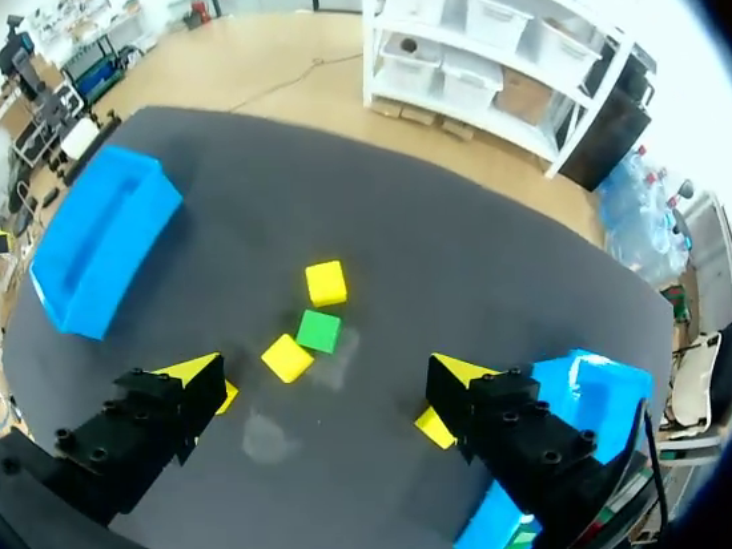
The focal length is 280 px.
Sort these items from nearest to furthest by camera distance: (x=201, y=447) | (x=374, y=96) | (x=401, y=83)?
(x=201, y=447) → (x=401, y=83) → (x=374, y=96)

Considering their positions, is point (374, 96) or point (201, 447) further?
point (374, 96)

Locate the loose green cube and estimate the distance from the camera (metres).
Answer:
(317, 331), 0.221 metres

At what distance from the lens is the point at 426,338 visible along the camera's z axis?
250mm

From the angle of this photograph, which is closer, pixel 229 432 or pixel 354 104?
pixel 229 432

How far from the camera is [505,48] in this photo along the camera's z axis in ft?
2.593

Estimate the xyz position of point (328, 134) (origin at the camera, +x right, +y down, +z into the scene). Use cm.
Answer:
(-4.6, -18.1, 33.1)

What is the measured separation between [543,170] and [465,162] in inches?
20.39

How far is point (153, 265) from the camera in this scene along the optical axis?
0.857ft

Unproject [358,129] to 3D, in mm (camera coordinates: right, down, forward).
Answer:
(-25, -750, 1324)

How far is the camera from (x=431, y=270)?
0.272 metres

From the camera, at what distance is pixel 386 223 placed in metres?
0.288

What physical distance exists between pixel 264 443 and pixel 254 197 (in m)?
0.261

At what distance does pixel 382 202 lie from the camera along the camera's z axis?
0.297m

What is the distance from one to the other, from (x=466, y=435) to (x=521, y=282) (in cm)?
24.1

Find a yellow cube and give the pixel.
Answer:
[285, 356]

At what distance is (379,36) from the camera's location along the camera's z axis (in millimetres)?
1031

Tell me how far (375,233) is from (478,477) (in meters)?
0.272

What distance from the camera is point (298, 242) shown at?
0.910 feet
